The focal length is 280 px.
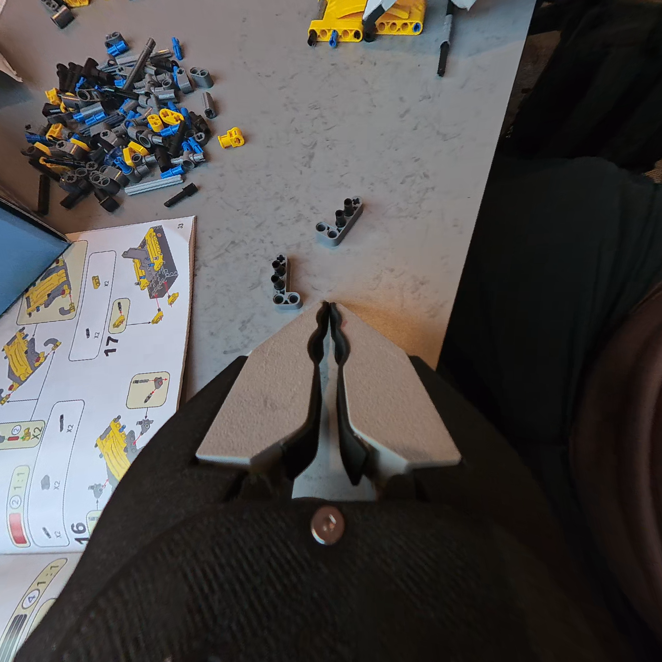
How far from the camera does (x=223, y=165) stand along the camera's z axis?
0.613 ft

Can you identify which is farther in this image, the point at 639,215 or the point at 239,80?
the point at 639,215

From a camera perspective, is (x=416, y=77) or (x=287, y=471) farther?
(x=416, y=77)

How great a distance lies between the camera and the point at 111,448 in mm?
138

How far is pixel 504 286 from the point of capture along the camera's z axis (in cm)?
25.3

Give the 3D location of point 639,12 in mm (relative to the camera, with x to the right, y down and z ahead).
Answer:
(558, -576, 503)

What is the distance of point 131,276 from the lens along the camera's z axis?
0.171 meters

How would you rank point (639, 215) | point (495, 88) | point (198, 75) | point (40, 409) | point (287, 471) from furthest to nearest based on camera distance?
point (639, 215), point (198, 75), point (495, 88), point (40, 409), point (287, 471)

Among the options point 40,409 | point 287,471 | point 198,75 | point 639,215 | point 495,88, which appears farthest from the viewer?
point 639,215

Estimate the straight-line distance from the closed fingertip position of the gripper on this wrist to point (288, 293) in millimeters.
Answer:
23

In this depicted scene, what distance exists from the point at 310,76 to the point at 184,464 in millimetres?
250

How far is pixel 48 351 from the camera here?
6.37 inches

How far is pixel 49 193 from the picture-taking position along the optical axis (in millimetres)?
197

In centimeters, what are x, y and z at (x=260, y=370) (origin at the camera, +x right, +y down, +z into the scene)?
(-2.3, 1.3, 9.0)

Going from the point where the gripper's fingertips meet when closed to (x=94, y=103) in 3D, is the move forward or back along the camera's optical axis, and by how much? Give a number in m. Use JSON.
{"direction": "forward", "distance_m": 0.052}

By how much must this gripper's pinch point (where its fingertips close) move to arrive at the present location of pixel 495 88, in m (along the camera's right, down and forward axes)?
(0.105, -0.140, 0.025)

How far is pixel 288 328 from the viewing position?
110mm

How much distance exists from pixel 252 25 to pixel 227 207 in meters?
0.163

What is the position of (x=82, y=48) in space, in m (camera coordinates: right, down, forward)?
(-0.207, -0.235, 0.231)

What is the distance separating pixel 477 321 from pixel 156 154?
0.294m

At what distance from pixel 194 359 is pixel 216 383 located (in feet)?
0.270

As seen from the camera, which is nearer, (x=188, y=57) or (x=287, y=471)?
(x=287, y=471)

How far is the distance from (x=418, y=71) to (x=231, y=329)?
0.211 metres

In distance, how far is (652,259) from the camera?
0.738 feet

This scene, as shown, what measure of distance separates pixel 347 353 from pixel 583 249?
0.840 feet

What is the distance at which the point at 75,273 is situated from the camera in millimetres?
176

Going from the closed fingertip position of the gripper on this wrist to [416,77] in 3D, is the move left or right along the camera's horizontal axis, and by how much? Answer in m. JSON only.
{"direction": "right", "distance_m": 0.058}
